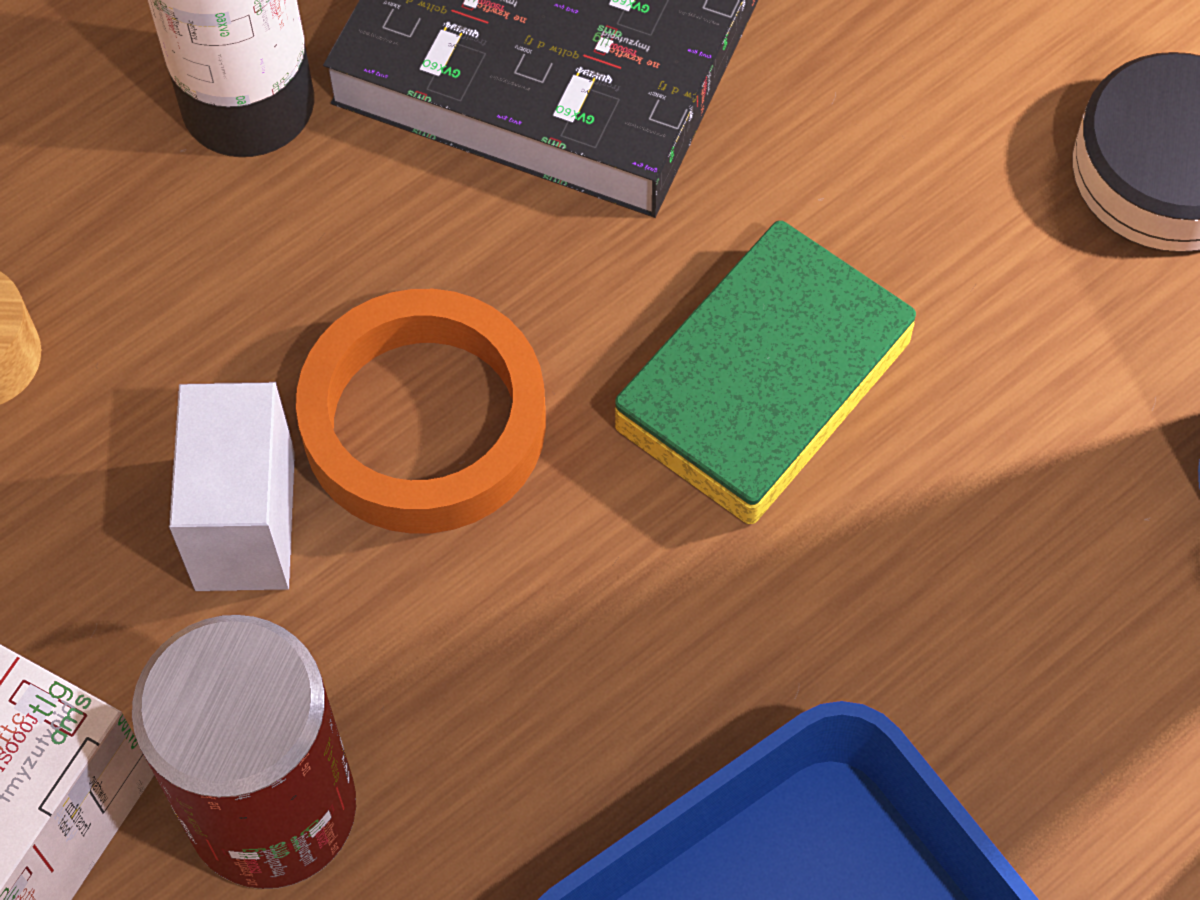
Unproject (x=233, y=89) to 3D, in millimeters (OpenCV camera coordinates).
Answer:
(-155, -152, 1019)

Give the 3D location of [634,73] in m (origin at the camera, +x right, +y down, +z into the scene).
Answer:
(0.015, -0.164, 1.048)

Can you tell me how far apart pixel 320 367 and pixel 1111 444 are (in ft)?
1.079

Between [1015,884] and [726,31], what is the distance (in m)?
0.403

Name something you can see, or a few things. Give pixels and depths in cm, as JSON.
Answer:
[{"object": "box", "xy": [233, 486], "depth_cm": 92.4}, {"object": "can", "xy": [246, 750], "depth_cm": 81.7}]

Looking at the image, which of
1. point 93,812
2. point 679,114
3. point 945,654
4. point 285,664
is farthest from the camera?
point 679,114

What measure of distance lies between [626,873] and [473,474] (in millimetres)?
177

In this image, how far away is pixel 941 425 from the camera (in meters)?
1.006

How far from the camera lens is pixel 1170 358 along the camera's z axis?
1019 millimetres

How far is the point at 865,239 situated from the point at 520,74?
0.166m

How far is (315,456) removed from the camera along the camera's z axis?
3.197 ft

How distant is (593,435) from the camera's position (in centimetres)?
100.5

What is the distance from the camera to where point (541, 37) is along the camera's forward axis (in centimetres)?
105.6

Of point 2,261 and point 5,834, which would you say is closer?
point 5,834

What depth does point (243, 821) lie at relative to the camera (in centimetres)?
84.0

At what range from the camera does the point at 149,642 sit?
3.167 feet

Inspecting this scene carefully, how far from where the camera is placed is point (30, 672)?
88.3cm

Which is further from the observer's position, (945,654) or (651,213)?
(651,213)
